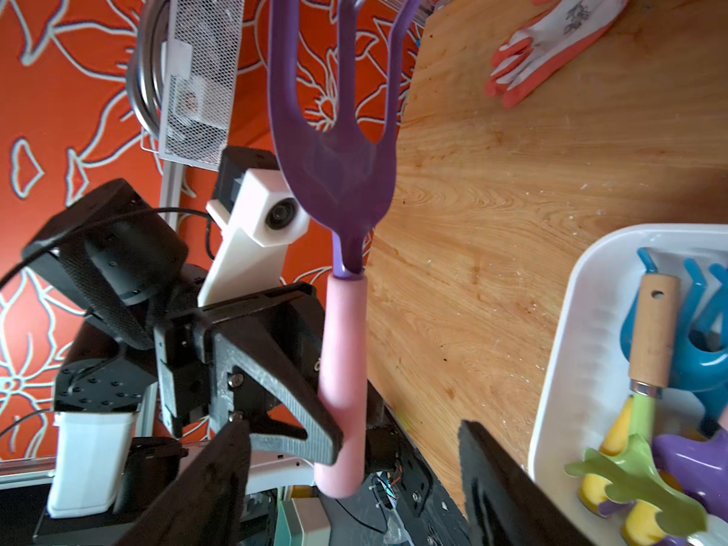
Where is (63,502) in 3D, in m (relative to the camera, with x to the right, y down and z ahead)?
(-0.301, 0.215, 0.306)

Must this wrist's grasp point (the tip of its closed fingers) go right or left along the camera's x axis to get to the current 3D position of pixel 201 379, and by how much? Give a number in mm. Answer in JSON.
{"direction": "left", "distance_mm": 92}

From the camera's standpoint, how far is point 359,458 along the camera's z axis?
0.157m

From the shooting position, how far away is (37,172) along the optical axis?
502 mm

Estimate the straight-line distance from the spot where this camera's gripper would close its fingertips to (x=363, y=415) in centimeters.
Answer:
6.2

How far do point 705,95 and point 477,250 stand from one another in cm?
25.0

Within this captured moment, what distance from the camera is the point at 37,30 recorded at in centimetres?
45.7

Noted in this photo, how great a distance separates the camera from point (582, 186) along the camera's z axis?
0.332 meters

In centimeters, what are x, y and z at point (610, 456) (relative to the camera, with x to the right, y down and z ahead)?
(20.4, 14.1, 25.9)

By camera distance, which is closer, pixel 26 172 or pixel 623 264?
pixel 623 264

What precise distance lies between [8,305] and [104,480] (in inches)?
17.88

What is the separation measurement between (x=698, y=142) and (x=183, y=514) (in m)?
0.399

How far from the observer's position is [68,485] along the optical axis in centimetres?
30.2

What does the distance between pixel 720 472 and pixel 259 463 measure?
0.440 m

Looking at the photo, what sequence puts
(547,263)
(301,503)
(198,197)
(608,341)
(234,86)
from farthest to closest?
1. (301,503)
2. (198,197)
3. (234,86)
4. (547,263)
5. (608,341)

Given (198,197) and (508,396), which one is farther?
(198,197)

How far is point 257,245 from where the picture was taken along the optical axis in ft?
0.574

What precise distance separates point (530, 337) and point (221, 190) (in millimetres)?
353

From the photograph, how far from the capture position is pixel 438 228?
1.725 feet

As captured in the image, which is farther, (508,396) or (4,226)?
(4,226)

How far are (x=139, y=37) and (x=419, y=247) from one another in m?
0.514

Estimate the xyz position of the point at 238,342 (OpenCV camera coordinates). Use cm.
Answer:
(-6.4, 3.3, 15.7)

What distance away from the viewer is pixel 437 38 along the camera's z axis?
0.599m

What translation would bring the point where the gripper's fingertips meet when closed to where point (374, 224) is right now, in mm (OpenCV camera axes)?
(6, -70, 44)

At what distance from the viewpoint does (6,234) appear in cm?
50.7

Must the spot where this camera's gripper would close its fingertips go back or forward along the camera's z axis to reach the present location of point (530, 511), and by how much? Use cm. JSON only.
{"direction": "back", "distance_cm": 3.3}

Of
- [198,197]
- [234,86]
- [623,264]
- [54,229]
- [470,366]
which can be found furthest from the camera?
[198,197]
